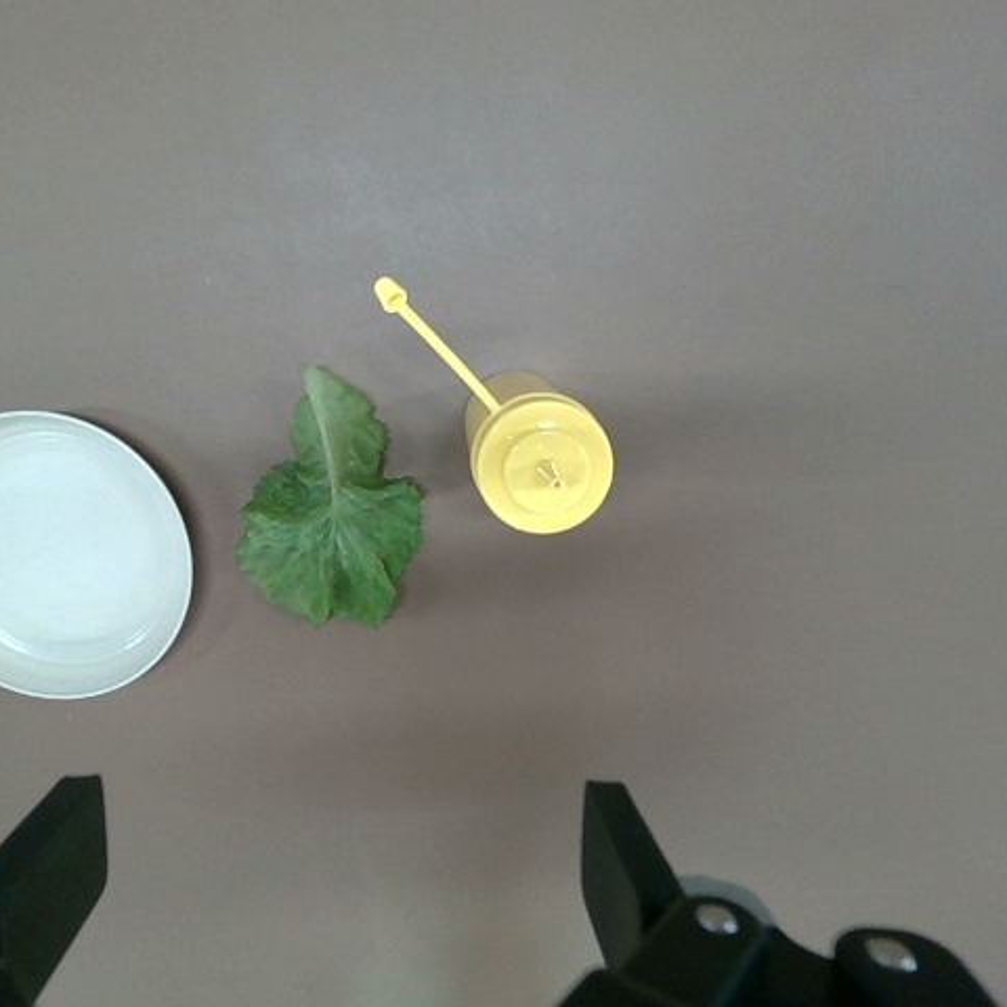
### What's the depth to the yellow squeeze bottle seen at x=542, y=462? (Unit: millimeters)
355

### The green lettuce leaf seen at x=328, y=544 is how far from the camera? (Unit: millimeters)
529

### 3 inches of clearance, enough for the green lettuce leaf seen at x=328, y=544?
No.

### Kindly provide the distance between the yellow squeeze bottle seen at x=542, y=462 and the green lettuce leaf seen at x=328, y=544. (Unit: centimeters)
21.0

